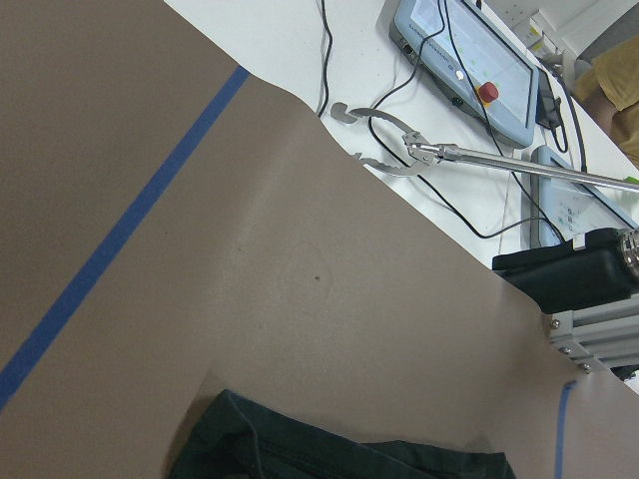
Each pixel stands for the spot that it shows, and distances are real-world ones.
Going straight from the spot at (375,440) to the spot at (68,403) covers 18.7 centimetres.
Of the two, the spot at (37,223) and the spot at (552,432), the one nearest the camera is the spot at (37,223).
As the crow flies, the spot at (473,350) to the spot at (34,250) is 32.3 centimetres.
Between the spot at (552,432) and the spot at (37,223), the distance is 42.8 centimetres.
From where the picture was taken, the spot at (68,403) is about 21.6 centimetres away.
